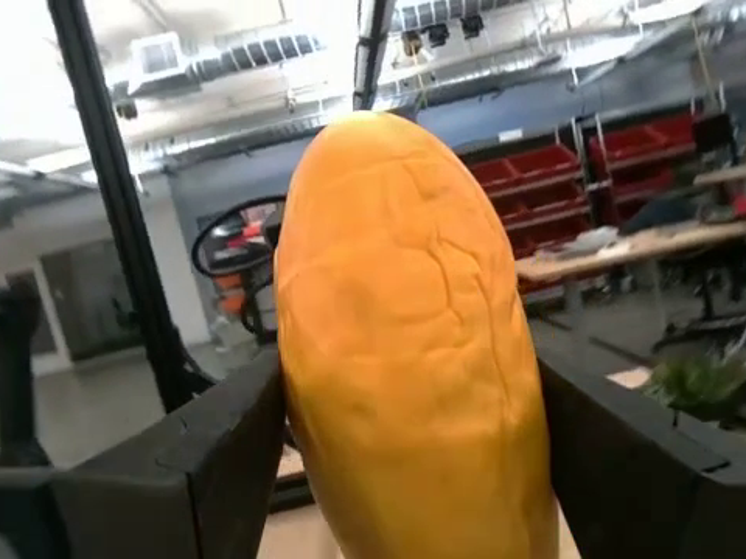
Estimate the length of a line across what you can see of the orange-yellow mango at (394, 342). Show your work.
Physical size: about 4.7 cm
Edge pixels: (280, 356), (527, 326)
Size in pixels = sqrt((527 - 280)^2 + (356 - 326)^2) = 249 px
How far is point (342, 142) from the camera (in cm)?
10.0
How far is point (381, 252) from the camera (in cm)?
9.0
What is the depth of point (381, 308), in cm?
8.7
